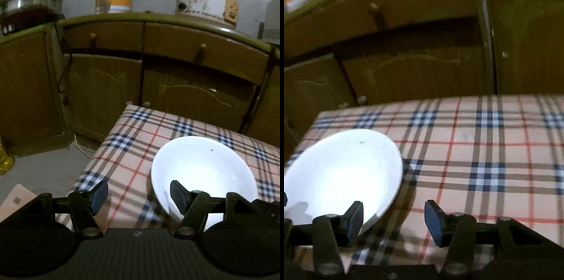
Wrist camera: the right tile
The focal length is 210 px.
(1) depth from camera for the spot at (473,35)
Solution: Around 382 mm
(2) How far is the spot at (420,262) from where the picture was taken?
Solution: Around 173 mm
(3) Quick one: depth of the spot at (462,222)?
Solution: Around 85 mm
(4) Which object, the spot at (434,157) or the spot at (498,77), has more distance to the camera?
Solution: The spot at (498,77)
